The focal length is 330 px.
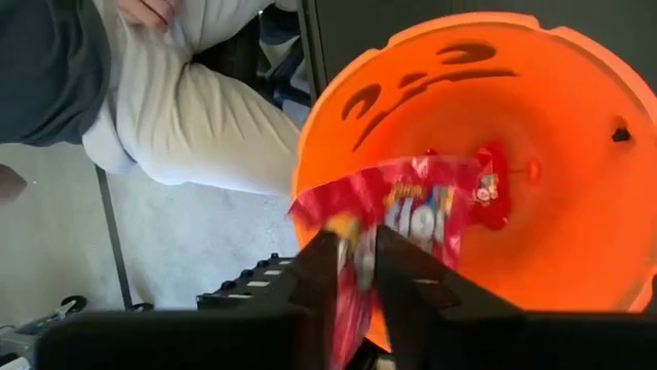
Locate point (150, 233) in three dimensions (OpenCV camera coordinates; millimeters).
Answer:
(-862, 247, 1617)

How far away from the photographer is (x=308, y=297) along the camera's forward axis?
0.200 feet

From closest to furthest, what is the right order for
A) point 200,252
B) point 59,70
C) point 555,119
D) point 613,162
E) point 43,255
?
point 613,162 < point 555,119 < point 59,70 < point 200,252 < point 43,255

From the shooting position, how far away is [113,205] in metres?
1.705

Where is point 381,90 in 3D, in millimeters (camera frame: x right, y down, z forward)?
(35, -59, 215)

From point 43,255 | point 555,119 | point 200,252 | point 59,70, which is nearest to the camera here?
point 555,119

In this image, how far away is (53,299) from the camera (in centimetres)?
208.2

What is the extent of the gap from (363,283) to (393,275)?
0.020 metres

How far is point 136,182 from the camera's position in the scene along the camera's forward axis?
1.608 m

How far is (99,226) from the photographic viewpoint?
1.764m

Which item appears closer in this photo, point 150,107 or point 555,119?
point 555,119

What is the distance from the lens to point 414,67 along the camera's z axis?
0.655ft

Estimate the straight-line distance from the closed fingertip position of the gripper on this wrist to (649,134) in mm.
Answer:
126

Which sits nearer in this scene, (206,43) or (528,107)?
(528,107)

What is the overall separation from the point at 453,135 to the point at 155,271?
174.2 centimetres

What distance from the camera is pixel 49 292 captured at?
2.090 m

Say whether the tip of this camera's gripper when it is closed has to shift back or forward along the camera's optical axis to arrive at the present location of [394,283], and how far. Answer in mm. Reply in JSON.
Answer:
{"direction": "back", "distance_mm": 28}

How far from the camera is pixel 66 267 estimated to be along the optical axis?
77.34 inches

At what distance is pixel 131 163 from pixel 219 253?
3.125 feet

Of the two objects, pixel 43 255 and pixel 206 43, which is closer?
pixel 206 43

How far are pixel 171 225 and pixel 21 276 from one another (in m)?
1.543

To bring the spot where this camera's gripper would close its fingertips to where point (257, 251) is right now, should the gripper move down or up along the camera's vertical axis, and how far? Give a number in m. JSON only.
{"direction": "down", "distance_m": 0.260}

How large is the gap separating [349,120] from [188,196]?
1.409 meters

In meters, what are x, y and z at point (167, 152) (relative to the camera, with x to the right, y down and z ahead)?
(-0.267, -0.051, 0.555)

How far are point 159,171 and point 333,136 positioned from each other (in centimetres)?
46.4

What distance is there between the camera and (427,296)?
0.063 m

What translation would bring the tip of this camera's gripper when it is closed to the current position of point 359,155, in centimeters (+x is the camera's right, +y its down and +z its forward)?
(1.4, -3.9, 14.6)
